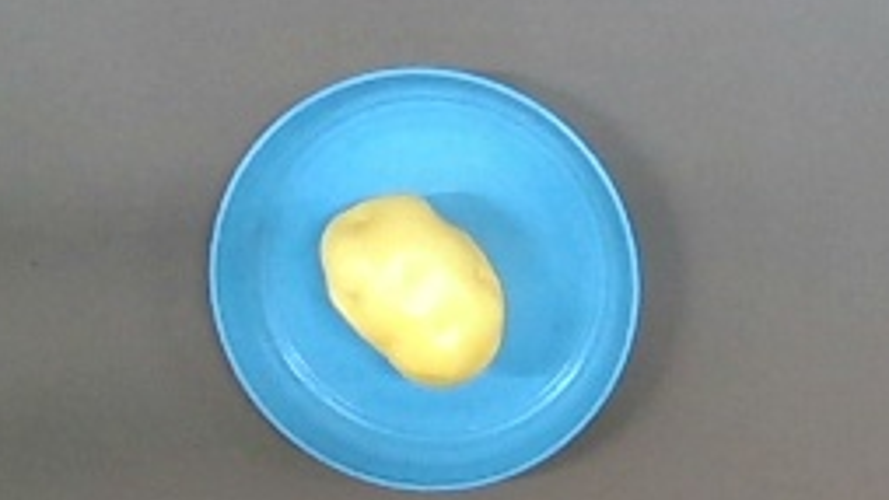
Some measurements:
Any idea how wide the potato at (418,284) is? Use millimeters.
63 mm

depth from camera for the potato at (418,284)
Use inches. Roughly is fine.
23 in

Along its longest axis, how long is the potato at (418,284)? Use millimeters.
91 mm

